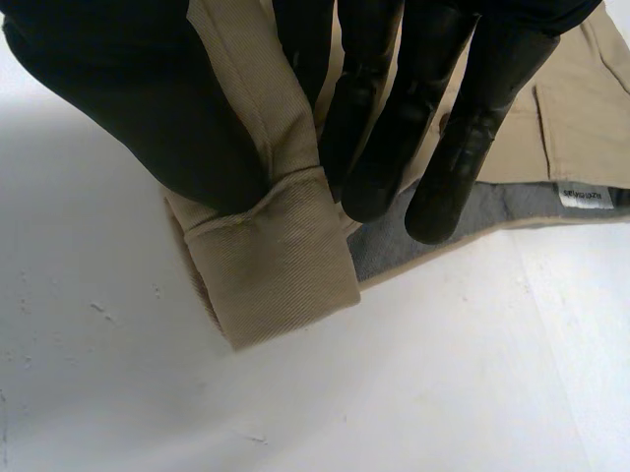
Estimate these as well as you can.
distance camera to the surface at 361,406 - 16.5 cm.
d(the surface at 602,231, the surface at 178,317) - 25.4 cm.
measured depth of the surface at 602,231 - 24.2 cm.
depth of the surface at 394,283 - 17.6 cm.
